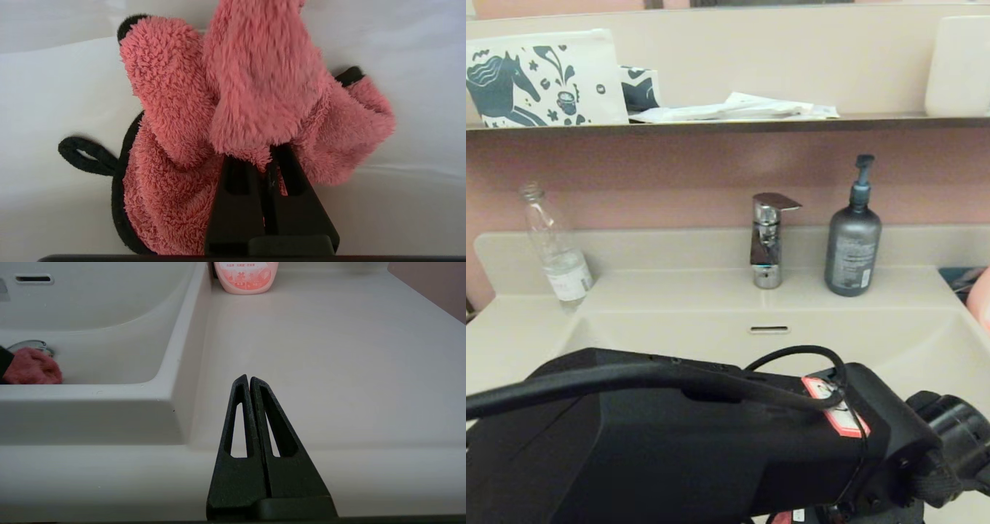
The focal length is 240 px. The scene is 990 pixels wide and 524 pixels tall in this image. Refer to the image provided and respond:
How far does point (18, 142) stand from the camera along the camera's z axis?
0.162 meters

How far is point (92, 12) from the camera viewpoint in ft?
0.458

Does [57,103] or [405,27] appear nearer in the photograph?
[405,27]

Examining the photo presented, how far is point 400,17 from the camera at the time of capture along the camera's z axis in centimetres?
12.4

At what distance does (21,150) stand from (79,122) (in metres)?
0.046

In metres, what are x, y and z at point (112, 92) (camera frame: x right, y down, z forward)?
(-0.079, -0.027, 0.153)

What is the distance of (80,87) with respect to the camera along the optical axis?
0.154 meters

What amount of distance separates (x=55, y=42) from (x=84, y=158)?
0.078m

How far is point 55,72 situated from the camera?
152mm

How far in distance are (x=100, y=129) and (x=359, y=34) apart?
0.172 meters

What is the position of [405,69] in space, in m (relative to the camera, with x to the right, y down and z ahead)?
(0.096, -0.036, 0.131)

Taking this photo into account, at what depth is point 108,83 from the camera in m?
0.151

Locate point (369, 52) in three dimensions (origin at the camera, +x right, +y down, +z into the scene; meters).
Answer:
(0.076, -0.046, 0.131)

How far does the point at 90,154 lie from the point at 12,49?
8.0cm

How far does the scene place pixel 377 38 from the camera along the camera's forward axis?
0.422 feet

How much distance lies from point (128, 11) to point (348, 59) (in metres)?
0.131

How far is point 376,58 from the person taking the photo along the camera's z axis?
132 millimetres

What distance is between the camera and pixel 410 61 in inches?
5.09
